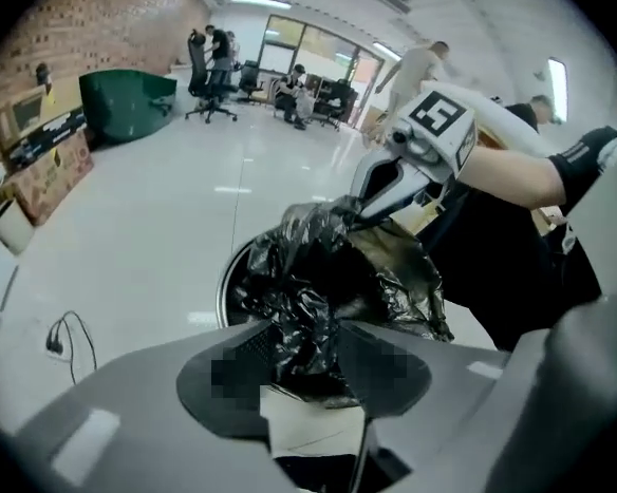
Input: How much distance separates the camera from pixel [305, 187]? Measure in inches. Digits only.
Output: 38.6
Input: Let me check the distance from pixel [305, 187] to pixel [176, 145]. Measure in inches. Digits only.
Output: 44.3
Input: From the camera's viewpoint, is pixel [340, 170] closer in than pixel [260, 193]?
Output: no
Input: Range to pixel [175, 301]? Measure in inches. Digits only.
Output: 14.6
